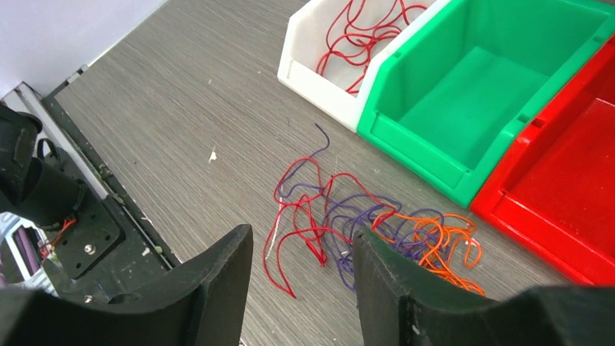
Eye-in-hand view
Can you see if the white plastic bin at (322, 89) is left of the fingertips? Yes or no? No.
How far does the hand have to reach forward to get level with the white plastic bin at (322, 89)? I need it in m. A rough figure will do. 0.22m.
